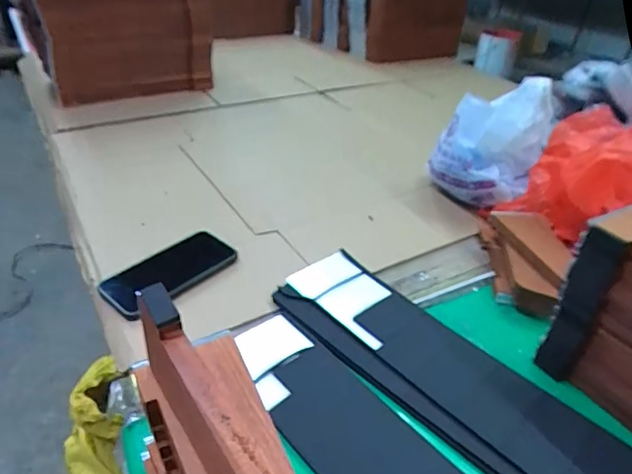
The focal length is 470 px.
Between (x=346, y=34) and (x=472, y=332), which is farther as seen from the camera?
(x=346, y=34)

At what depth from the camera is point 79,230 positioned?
0.655 metres

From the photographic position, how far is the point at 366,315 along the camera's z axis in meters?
0.547

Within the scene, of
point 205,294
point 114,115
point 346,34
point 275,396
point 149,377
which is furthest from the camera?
point 346,34

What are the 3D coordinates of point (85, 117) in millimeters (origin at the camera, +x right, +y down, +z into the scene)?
(-519, -270, 1061)

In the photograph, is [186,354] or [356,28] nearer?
[186,354]

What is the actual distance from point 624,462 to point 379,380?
223 millimetres

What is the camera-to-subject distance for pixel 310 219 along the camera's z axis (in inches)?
61.05

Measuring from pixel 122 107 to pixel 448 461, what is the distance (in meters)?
0.999

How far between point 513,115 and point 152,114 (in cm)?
77.6

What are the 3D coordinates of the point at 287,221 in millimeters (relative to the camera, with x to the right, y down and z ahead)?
(-93, -49, 1519)

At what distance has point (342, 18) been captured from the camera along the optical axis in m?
1.617

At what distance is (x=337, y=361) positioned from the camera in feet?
1.614

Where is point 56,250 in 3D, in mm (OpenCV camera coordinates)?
(-951, 49, 1728)

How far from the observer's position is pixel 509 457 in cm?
41.1

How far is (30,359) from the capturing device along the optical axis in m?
1.405

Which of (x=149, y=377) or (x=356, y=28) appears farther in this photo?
(x=356, y=28)

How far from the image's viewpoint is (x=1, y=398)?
130.0cm

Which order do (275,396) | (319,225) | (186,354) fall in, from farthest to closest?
(319,225)
(275,396)
(186,354)

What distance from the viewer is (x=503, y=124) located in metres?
0.694

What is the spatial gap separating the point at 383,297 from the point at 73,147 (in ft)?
2.257

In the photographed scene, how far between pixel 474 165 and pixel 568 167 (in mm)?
129

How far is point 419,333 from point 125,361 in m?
0.307
